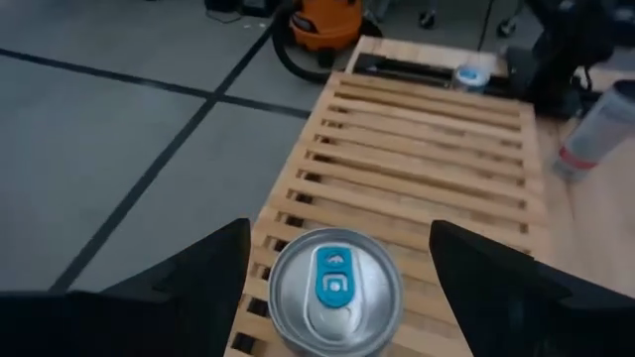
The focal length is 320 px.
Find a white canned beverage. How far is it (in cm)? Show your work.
Position in the image: (607, 125)
Endpoints: (584, 118), (617, 145)
Span in the image = √((617 - 584)² + (145 - 118)²) = 43 px
Physical span ≈ 5.8 cm
Depth = focal length × physical span / span in the image = 320 × 5.8 / 43 = 43.2 cm
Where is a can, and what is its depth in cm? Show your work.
Position in the image: (470, 77)
Endpoints: (452, 75), (487, 81)
Span in the image = √((487 - 452)² + (81 - 75)²) = 36 px
Physical span ≈ 5.2 cm
Depth = focal length × physical span / span in the image = 320 × 5.2 / 36 = 46.2 cm
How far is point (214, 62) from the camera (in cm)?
223.1
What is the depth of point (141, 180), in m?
1.579
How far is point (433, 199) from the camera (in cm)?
29.6
